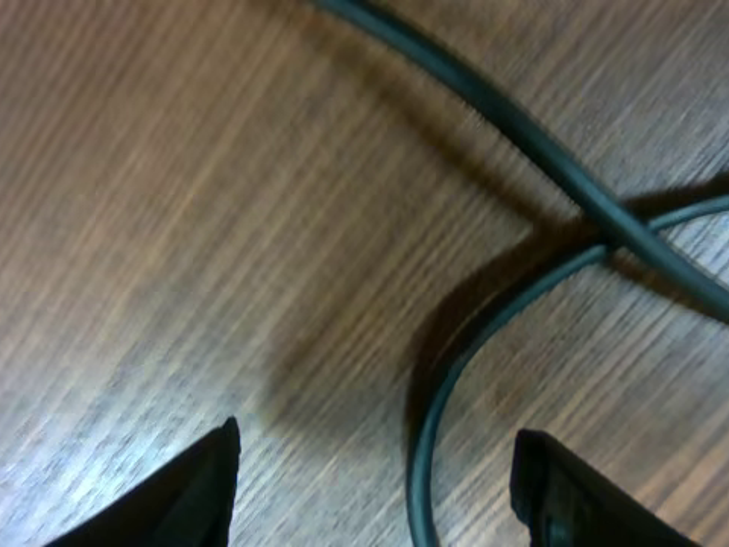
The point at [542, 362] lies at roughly 0.11 metres from the camera.
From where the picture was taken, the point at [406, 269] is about 0.10 metres away.
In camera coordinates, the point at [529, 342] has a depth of 0.11 metres.
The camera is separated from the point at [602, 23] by 0.10 metres.
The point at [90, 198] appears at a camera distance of 0.11 metres.
